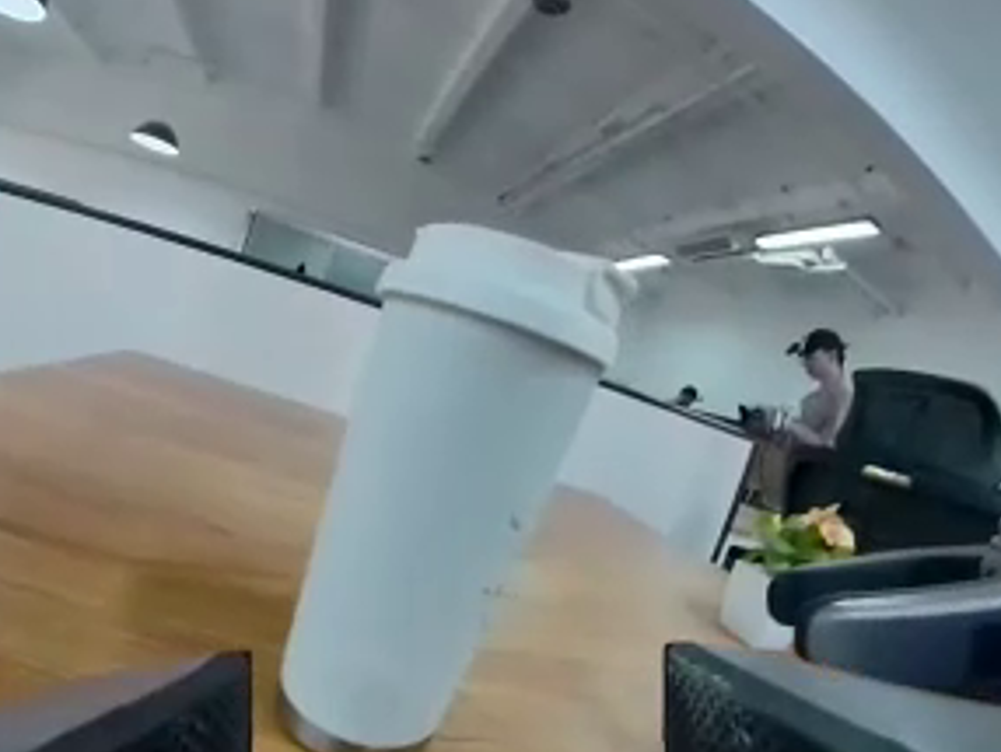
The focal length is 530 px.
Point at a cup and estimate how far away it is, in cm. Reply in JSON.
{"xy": [428, 508], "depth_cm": 17.0}
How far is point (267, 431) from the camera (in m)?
0.683
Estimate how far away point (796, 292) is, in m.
5.059
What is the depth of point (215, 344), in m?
0.964
